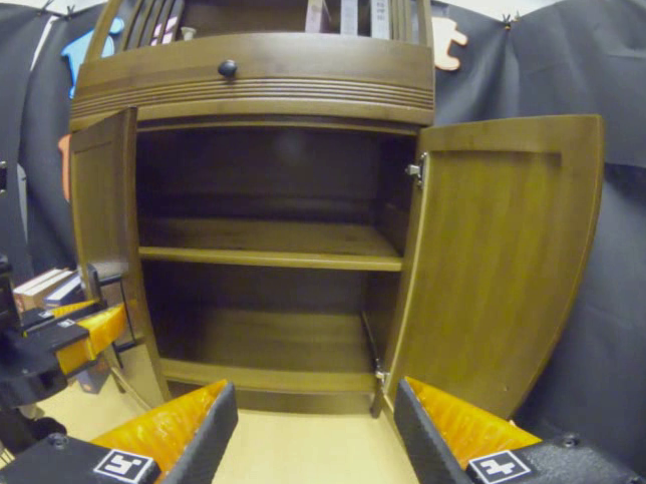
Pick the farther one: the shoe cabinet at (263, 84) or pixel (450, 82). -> Pixel (450, 82).
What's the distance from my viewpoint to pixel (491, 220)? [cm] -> Approx. 27.9cm.
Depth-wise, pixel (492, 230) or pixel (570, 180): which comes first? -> Pixel (570, 180).
